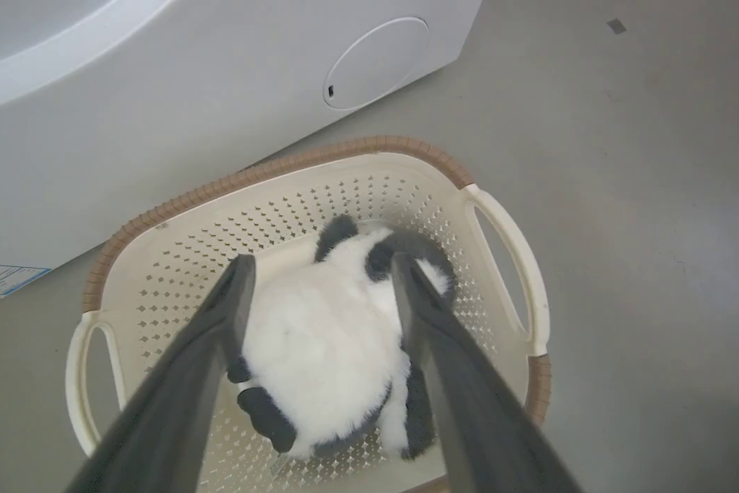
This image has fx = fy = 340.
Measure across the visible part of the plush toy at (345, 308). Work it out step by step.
Real size ~ 21.4 cm
Endpoints: (323, 454), (359, 220)
Size in pixels = sqrt((359 - 323)**2 + (454 - 220)**2) = 237 px
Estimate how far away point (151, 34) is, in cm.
19.5
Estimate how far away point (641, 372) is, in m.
0.329
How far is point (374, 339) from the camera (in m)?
0.259
